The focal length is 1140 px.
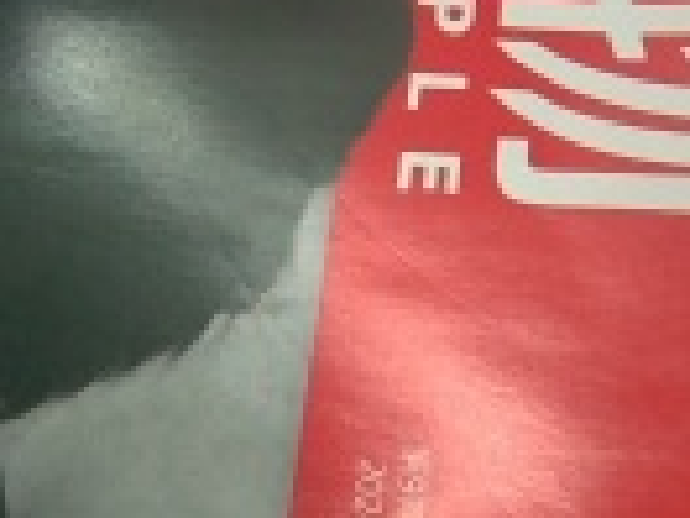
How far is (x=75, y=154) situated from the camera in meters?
0.102

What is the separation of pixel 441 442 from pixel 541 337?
0.46 inches

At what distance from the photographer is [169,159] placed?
0.331 feet

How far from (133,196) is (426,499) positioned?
0.037 m

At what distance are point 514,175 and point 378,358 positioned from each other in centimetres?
2.0

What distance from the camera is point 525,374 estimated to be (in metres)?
0.089

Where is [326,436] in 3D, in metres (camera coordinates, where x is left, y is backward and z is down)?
(0.001, -0.089, 0.014)

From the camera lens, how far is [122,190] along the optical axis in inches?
3.94

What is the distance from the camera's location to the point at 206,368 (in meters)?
0.092

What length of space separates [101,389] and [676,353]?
46 millimetres

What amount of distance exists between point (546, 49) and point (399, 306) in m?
0.028

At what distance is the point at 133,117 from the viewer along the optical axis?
10.3 centimetres

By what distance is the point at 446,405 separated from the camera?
89 millimetres

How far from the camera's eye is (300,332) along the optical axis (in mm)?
93

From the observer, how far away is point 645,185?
95 millimetres

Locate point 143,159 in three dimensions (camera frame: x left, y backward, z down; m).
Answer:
(0.017, -0.101, -0.009)

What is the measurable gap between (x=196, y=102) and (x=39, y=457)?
3.4cm

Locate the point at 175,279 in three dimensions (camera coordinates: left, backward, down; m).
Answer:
(0.014, -0.096, 0.002)
